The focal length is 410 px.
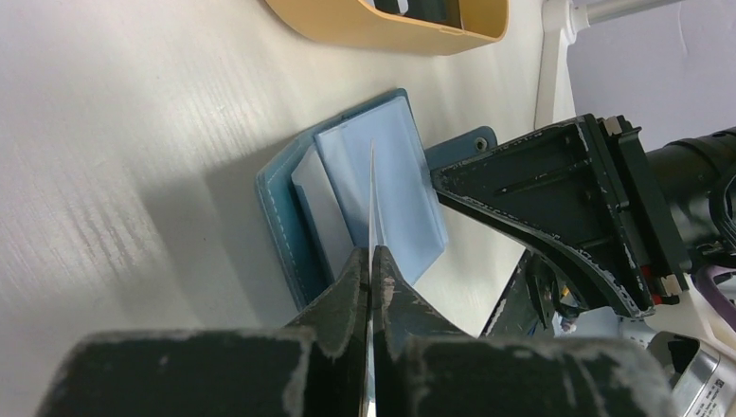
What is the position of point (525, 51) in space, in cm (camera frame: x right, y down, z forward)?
(16.8, -16.7, 42.8)

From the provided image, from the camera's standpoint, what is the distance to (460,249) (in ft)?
0.959

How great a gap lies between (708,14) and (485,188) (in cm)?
54.3

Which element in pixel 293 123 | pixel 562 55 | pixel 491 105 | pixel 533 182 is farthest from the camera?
pixel 562 55

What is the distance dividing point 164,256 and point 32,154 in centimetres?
4.5

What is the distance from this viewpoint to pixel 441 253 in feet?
0.890

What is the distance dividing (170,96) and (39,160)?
4.3 centimetres

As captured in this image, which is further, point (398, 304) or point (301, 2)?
point (301, 2)

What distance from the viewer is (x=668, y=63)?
0.567m

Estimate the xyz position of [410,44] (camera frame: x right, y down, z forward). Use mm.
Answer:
(23, -88, 217)

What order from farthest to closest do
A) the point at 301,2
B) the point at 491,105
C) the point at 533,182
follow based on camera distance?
the point at 491,105, the point at 533,182, the point at 301,2

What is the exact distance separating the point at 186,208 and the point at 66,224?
3.4cm

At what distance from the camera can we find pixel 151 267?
0.130m

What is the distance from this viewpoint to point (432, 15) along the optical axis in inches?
8.50

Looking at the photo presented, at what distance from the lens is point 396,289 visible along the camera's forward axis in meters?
0.100

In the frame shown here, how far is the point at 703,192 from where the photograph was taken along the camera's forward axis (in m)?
0.194

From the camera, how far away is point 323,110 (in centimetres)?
19.2

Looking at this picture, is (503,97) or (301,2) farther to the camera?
(503,97)

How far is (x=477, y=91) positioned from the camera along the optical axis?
0.328 meters

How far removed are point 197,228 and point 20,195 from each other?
0.049m

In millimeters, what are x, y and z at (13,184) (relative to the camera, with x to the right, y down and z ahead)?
(-91, -6, 106)

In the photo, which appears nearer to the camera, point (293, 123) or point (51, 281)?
point (51, 281)

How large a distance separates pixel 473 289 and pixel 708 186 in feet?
0.516
